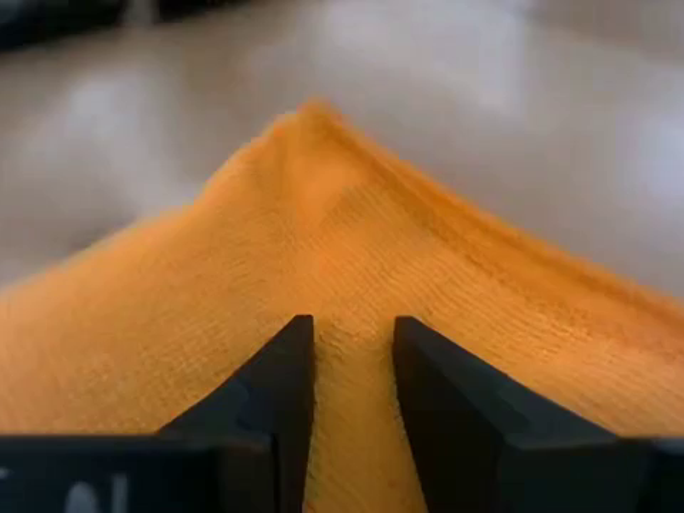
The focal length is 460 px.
Give me the range from the camera to the spot at x=553, y=416.
About 2.5 inches.
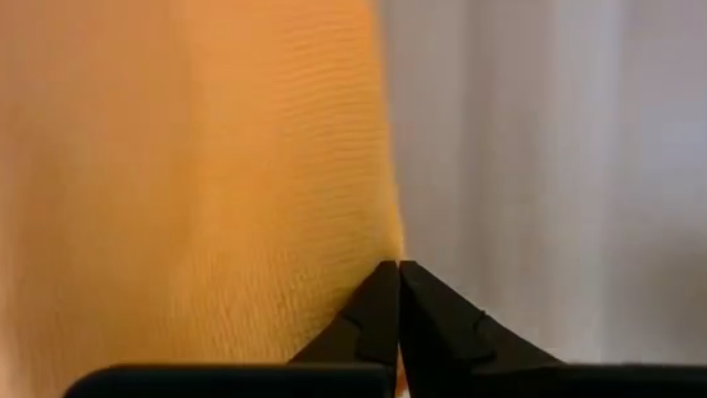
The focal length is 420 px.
Give me the range from the camera to the spot at x=218, y=358.
About 4.2 inches.
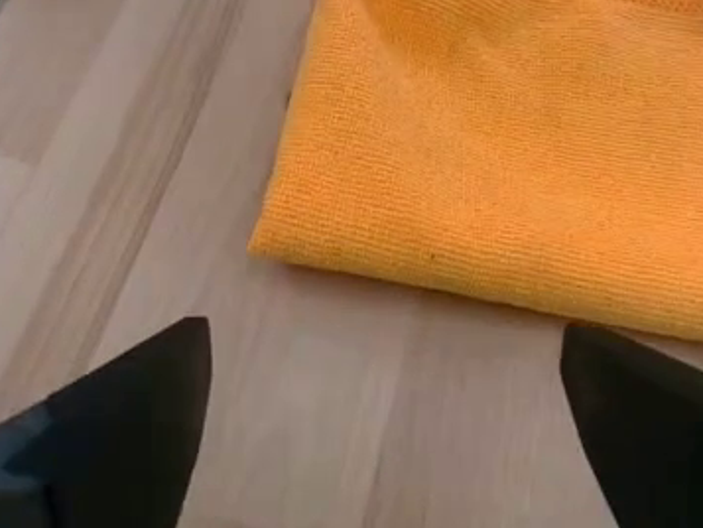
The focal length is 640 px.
Give me the range from the camera to the spot at x=670, y=58.
About 9.9 inches.
